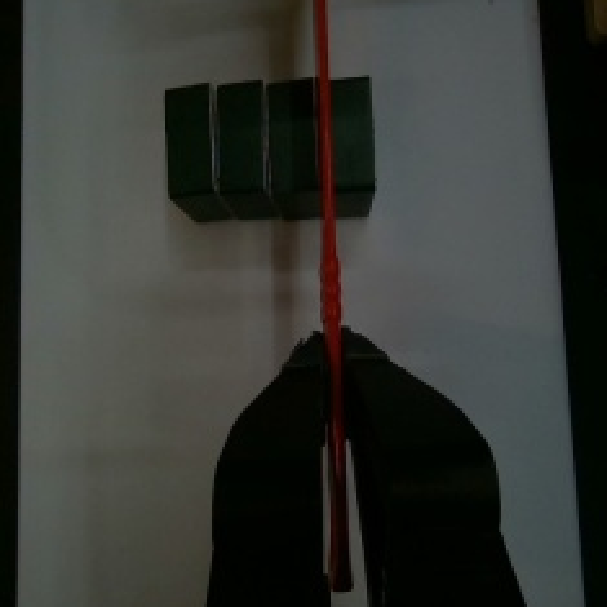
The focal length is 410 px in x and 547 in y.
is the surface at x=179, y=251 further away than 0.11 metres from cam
yes

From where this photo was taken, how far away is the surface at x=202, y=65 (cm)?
21.4 centimetres

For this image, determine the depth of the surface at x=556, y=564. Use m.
0.183 metres

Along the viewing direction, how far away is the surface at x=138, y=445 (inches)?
8.0 inches

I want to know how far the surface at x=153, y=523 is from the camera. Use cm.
20.2 centimetres

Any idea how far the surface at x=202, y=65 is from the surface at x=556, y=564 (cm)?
25.4 centimetres

